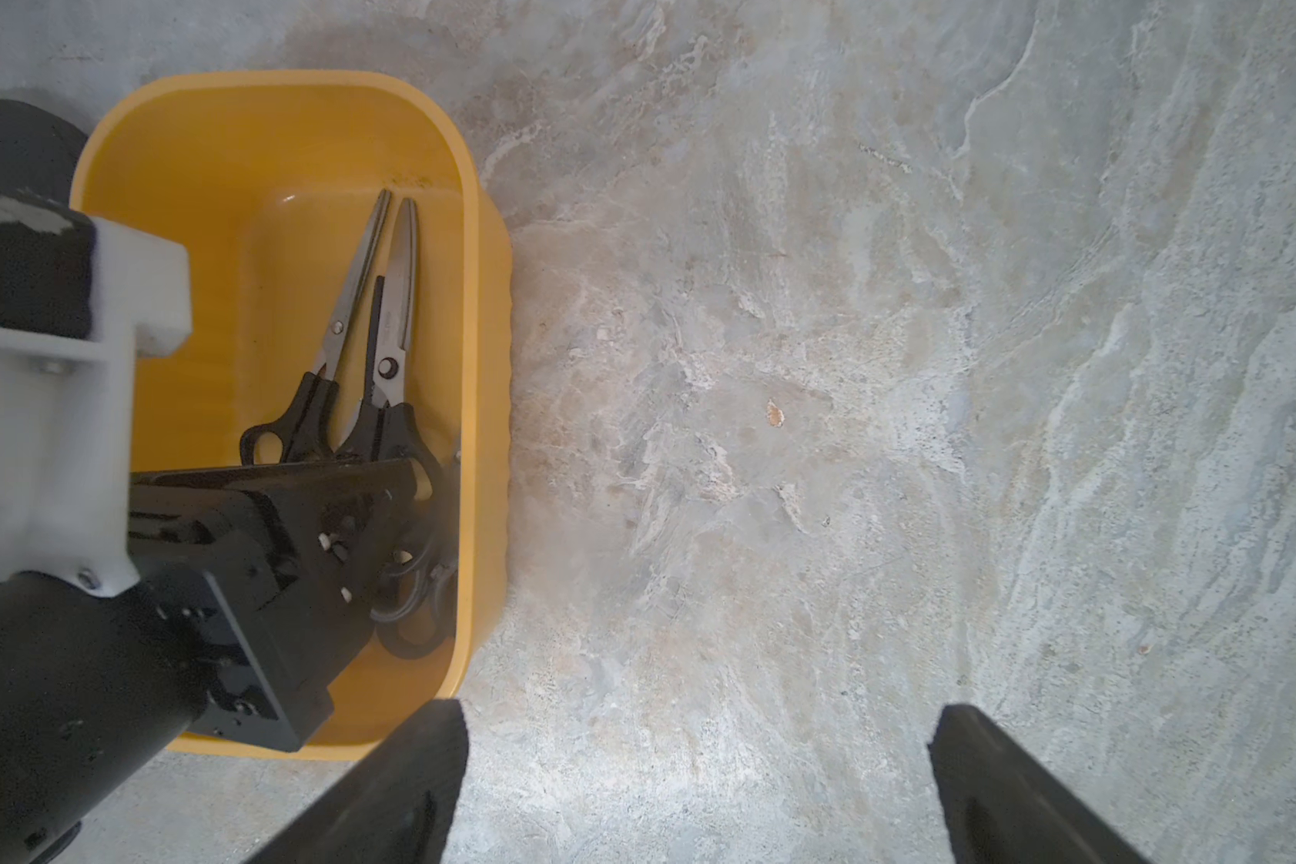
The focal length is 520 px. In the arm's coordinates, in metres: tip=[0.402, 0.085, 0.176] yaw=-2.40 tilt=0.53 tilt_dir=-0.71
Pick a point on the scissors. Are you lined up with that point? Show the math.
Scissors: at (300, 429)
Going straight down, the gripper lands at: (721, 559)
Gap right in the picture ≈ -0.211 m
Gap up in the picture ≈ 0.058 m
Picture right, in the arm's axes = (cos(yaw), sin(yaw)) = (cos(-2.40), sin(-2.40)) = (-0.737, -0.675)
Picture up, in the arm's axes = (-sin(yaw), cos(yaw)) = (0.675, -0.737)
Move = gap right * picture right + gap up * picture up = -0.211 * (-0.737, -0.675) + 0.058 * (0.675, -0.737) = (0.195, 0.100) m
Target = tip + move = (0.402, 0.085) + (0.195, 0.100) = (0.597, 0.185) m
Length of the move = sqrt(0.195^2 + 0.100^2) = 0.219 m
Lined up (within 0.02 m)? 0.219 >= 0.02, so no
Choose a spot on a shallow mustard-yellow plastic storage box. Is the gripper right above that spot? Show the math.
Shallow mustard-yellow plastic storage box: at (239, 162)
Going straight down, the gripper lands at: (721, 559)
Gap right in the picture ≈ -0.224 m
Gap up in the picture ≈ 0.173 m
Picture right, in the arm's axes = (cos(yaw), sin(yaw)) = (cos(-2.40), sin(-2.40)) = (-0.737, -0.675)
Picture up, in the arm's axes = (-sin(yaw), cos(yaw)) = (0.675, -0.737)
Move = gap right * picture right + gap up * picture up = -0.224 * (-0.737, -0.675) + 0.173 * (0.675, -0.737) = (0.282, 0.024) m
Target = tip + move = (0.402, 0.085) + (0.282, 0.024) = (0.684, 0.109) m
Length of the move = sqrt(0.282^2 + 0.024^2) = 0.283 m
Lined up (within 0.02 m)? 0.283 >= 0.02, so no
